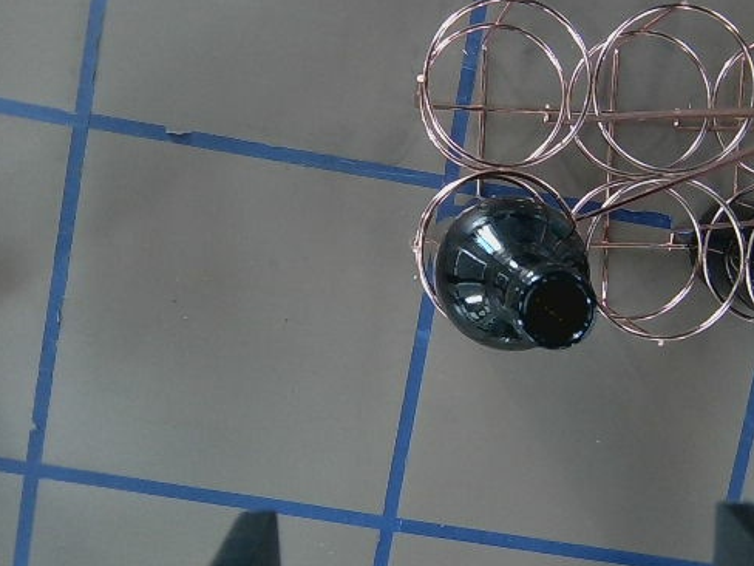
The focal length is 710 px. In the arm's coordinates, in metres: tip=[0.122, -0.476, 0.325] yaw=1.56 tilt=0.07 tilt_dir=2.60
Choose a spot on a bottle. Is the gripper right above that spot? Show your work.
Bottle: pixel (495, 245)
Going straight down, the gripper lands at: (442, 326)
Error right in the image ≈ 0.018 m
Error up in the image ≈ 0.058 m
Image right, in the arm's axes = (cos(yaw), sin(yaw)) = (cos(1.56), sin(1.56)) = (0.011, 1.000)
Image up, in the arm's axes = (-sin(yaw), cos(yaw)) = (-1.000, 0.011)
Move = error right · image right + error up · image up = 0.018 · (0.011, 1.000) + 0.058 · (-1.000, 0.011) = (-0.058, 0.019) m
New position = tip + move = (0.122, -0.476) + (-0.058, 0.019) = (0.064, -0.457) m
Length of the move = √((-0.058)² + 0.019²) = 0.061 m
Lined up (within 0.02 m)? 0.061 ≥ 0.02, so no
